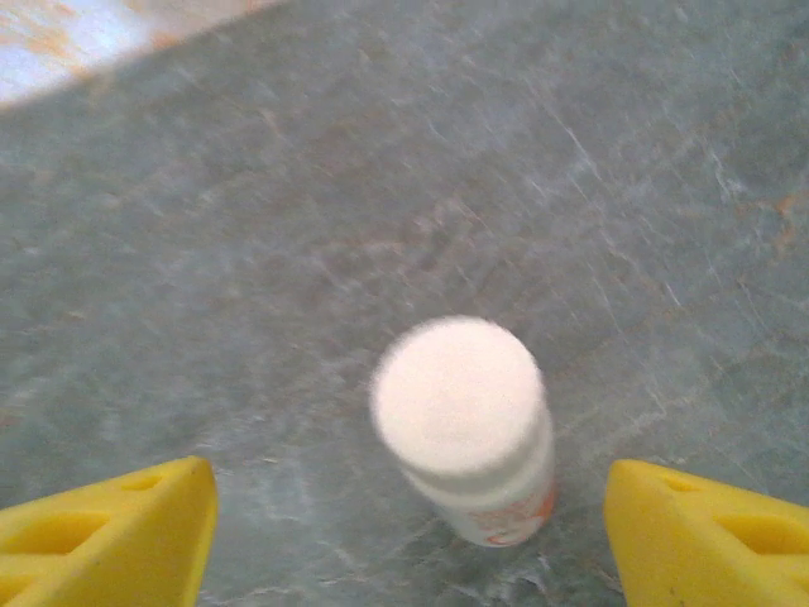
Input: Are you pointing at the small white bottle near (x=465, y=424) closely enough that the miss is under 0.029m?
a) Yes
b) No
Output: a
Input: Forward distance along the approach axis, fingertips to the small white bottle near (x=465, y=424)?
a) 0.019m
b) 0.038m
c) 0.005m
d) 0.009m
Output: a
